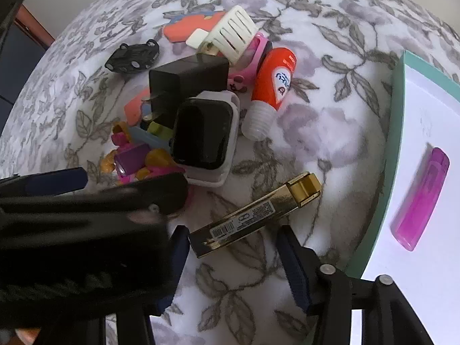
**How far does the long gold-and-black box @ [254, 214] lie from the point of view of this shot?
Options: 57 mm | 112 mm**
112 mm

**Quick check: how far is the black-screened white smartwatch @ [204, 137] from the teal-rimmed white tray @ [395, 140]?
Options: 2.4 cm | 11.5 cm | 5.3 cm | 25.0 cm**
11.5 cm

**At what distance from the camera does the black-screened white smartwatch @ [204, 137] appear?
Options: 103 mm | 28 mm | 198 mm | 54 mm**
103 mm

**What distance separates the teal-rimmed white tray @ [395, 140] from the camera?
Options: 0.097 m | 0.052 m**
0.097 m

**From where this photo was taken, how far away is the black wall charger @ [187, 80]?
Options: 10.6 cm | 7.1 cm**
10.6 cm

